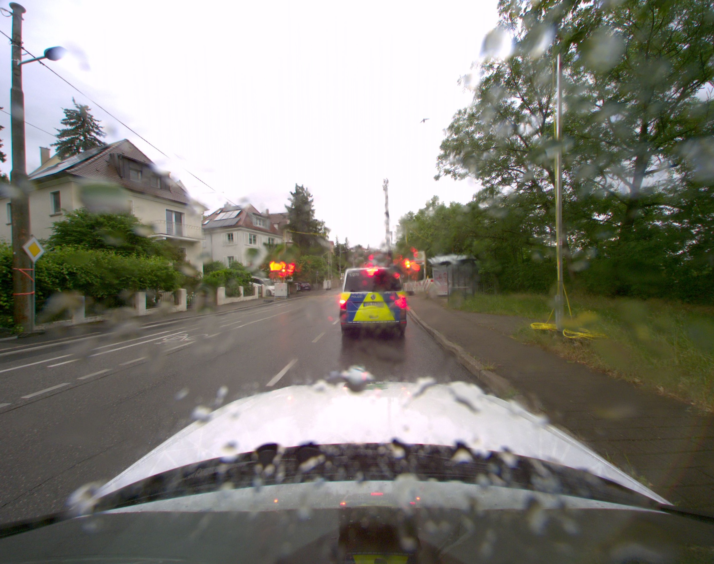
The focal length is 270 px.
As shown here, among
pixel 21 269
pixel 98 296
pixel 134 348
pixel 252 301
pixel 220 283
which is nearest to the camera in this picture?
pixel 134 348

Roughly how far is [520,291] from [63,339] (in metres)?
21.3

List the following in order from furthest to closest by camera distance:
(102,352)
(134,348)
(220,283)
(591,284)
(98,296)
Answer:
(220,283), (591,284), (98,296), (134,348), (102,352)

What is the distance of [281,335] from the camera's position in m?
7.83

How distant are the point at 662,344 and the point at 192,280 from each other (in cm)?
2510

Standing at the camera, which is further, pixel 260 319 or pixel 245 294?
pixel 245 294

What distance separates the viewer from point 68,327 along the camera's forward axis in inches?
353

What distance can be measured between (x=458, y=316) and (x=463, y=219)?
521 cm

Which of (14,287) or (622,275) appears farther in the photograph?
(622,275)

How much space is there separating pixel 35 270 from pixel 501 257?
74.1 ft

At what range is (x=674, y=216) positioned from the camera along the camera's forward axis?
10.7m

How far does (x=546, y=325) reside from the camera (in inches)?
214

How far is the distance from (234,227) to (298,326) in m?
29.7

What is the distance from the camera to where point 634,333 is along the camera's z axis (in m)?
4.52

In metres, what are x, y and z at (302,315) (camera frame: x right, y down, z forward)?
(-2.75, 1.60, 12.28)

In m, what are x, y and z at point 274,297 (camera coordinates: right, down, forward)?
(-7.49, 1.42, 22.92)

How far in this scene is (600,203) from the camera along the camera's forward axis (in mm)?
11568

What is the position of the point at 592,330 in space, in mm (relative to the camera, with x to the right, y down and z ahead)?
(3793, 821, 4399)

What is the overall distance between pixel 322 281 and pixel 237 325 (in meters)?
34.8

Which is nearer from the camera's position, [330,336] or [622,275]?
[330,336]

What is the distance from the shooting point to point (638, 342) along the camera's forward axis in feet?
13.5

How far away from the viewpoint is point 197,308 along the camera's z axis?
1618cm

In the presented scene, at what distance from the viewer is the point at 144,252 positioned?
15.1 m
